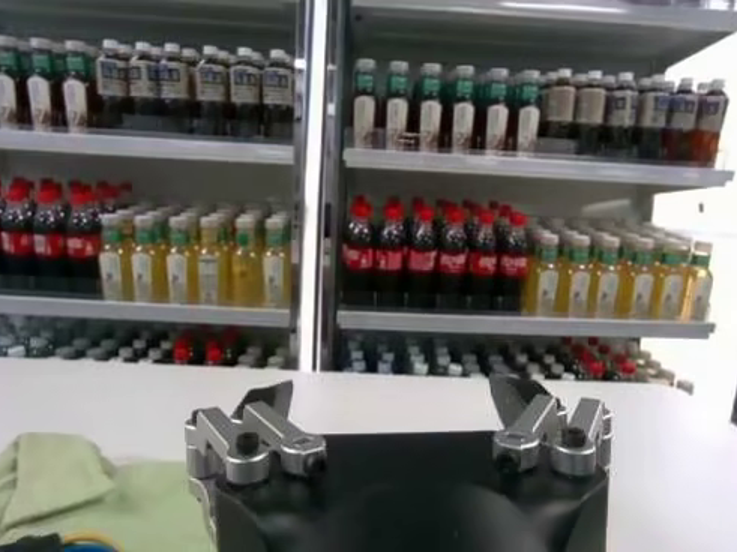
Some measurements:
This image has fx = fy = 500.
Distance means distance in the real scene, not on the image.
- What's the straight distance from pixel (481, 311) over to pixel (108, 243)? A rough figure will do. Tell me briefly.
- I get 34 in.
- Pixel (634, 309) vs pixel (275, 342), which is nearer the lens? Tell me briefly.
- Pixel (634, 309), by the look of it.
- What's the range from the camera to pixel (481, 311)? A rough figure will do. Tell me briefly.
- About 46 in from the camera.
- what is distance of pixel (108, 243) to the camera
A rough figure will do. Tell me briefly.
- Maybe 44 in.
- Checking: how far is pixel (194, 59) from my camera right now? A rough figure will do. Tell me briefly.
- That's 44 in.
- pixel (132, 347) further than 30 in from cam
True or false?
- true
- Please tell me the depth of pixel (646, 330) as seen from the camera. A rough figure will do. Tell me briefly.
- It's about 44 in away.
